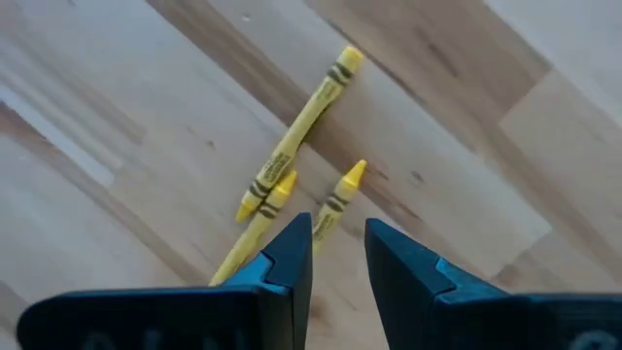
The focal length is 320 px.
**Assess if the surface at x=274, y=175 is at a larger distance from the camera than the surface at x=160, y=256.
[A] No
[B] Yes**
A

**Assess if the surface at x=6, y=145 is at a larger distance from the camera than the surface at x=482, y=79.
[A] No
[B] Yes**
B

**Assess if the surface at x=511, y=18 is at a larger distance from the camera than the surface at x=227, y=162.
[A] Yes
[B] No**
B

**The surface at x=450, y=35 — depth?
[A] 222 mm
[B] 123 mm**
B

**How long would a straight line from the surface at x=6, y=145 to the surface at x=274, y=175 be?
[A] 145 mm
[B] 287 mm
[C] 37 mm
[D] 73 mm**
A

